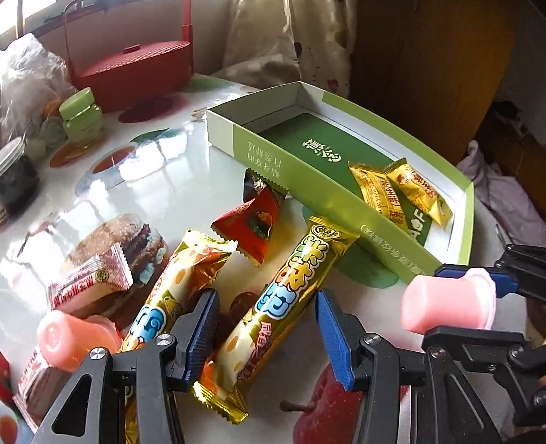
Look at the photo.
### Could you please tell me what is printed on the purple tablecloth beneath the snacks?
The table surface is white, not purple.

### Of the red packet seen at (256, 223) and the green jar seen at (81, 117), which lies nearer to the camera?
The red packet.

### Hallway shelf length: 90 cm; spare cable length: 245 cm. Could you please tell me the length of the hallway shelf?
The hallway shelf is 90 cm long.

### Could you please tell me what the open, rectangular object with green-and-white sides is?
It is an open box with a couple of small wrapped packets inside.

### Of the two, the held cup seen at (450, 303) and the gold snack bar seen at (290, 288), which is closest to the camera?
The held cup.

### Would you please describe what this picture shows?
A black robotic gripper with blue-lined fingers is positioned over a table scattered with colourful wrapped snacks, near an open box and a red container.

